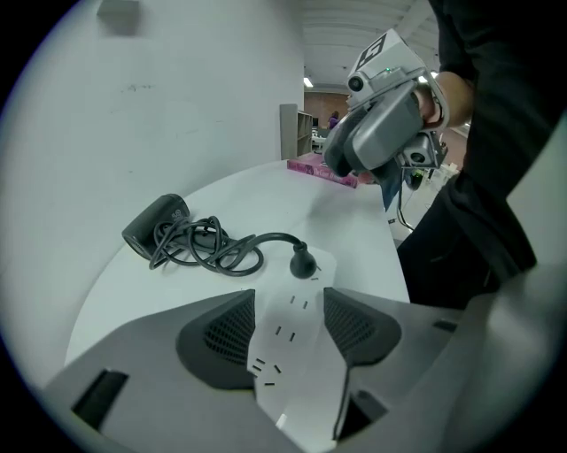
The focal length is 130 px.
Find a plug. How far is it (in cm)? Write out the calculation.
Location: (303, 263)
Opposite edges: (289, 267), (312, 255)
Size in pixels = √((312 − 289)² + (267 − 255)²) = 26 px
Actual size ≈ 2.6 cm
Depth = focal length × actual size ÷ size in pixels = 130 × 2.6 ÷ 26 = 13.0 cm
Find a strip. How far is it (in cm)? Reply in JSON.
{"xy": [288, 346], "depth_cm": 9.1}
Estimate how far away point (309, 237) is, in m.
0.21
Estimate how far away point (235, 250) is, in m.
0.16
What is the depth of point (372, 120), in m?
0.06
